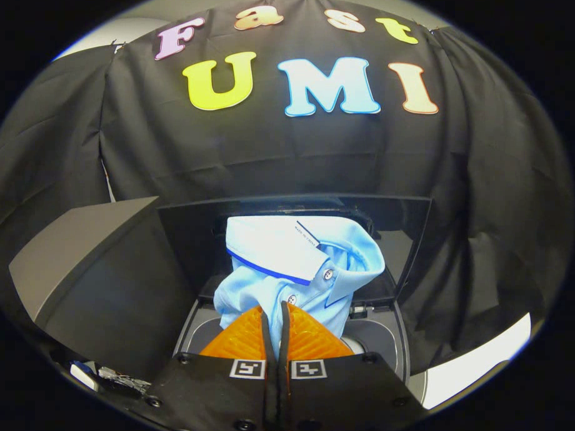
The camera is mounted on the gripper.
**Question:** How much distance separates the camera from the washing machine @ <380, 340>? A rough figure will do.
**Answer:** About 25 cm.

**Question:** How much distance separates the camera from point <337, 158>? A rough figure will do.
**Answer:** About 72 cm.

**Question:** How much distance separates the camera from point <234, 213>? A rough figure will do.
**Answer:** About 24 cm.

